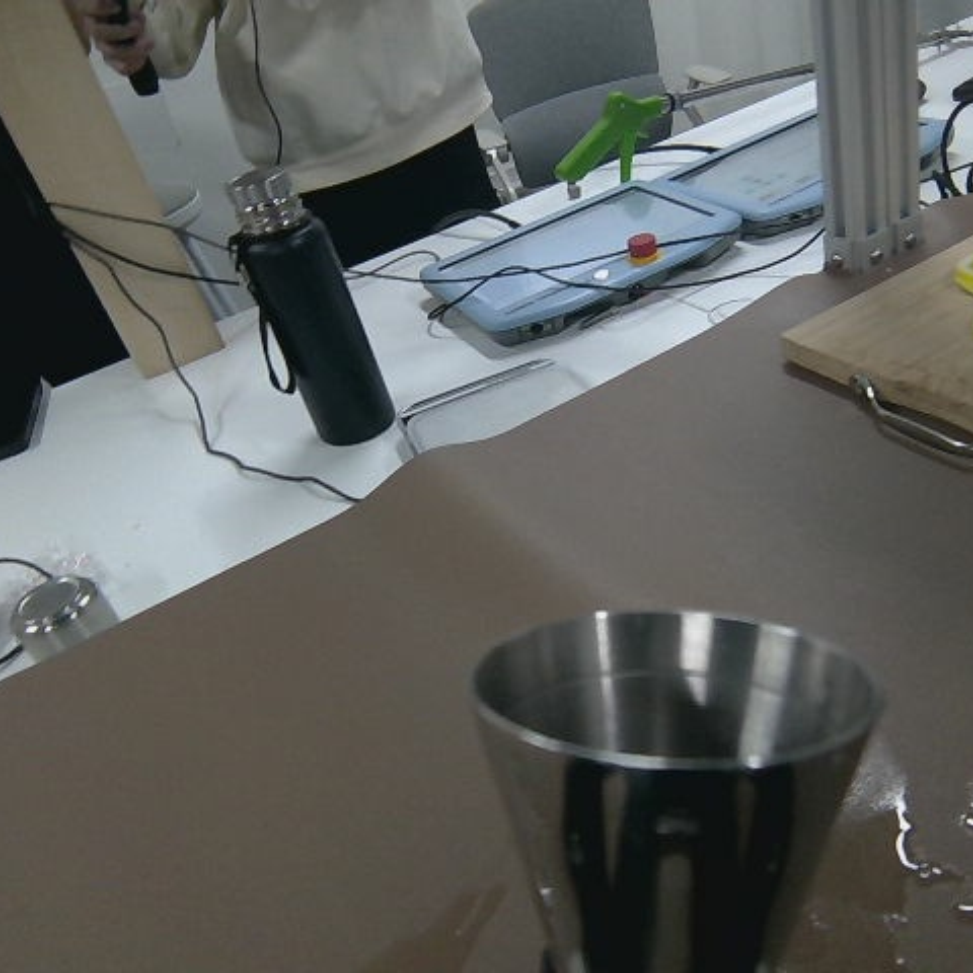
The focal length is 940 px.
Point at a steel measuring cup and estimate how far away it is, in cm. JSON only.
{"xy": [678, 813], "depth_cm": 16.5}
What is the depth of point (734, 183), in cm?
107.1
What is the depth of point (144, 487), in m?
0.82
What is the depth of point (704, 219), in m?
0.99
